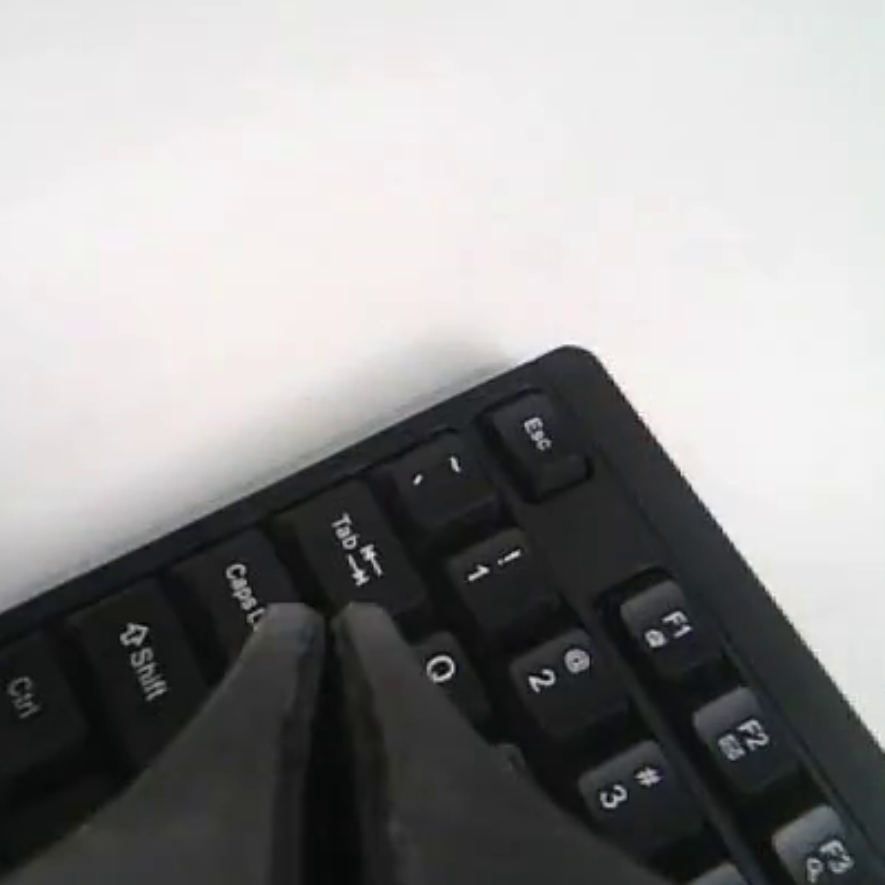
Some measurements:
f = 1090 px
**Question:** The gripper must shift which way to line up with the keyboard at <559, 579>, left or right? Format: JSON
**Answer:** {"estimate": "right"}

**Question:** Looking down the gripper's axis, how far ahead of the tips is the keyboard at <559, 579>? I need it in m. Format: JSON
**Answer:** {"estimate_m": 0.059}

